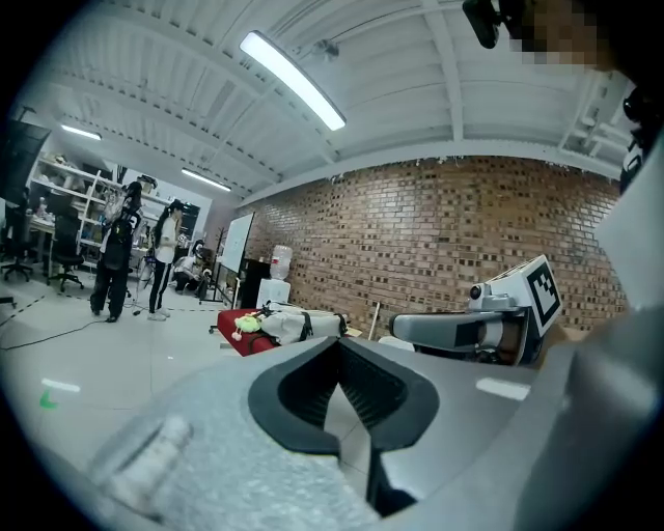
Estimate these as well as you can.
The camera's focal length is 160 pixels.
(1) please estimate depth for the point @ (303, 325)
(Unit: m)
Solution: 0.57
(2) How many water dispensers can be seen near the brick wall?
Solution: There is one water dispenser.
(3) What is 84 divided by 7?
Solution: 84 divided by 7 is 12.
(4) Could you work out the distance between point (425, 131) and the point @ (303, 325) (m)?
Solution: 2.33
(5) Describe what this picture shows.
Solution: A fisheye view past a dark gripper shows a workshop-like room with a brick wall, a white ceiling, people standing on the left, a water dispenser and a device with a black-and-white square marker on the right.
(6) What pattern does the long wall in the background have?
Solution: It has a brick pattern in mixed brown and tan tones.
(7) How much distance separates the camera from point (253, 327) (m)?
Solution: 0.62
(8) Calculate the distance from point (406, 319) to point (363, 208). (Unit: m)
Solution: 1.76
